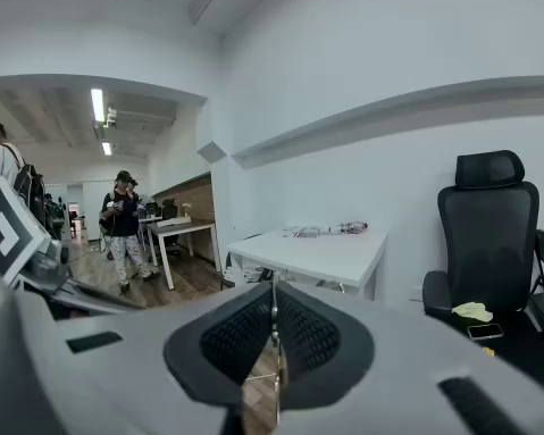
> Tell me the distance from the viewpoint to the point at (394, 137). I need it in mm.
roughly 785 millimeters
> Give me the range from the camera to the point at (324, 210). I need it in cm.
roughly 119.6 centimeters
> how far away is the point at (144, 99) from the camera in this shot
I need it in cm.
roughly 247.0 centimeters
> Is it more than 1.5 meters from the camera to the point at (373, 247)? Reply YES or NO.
NO
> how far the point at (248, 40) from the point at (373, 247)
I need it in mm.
roughly 2111 millimeters
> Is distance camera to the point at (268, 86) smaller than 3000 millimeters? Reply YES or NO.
YES
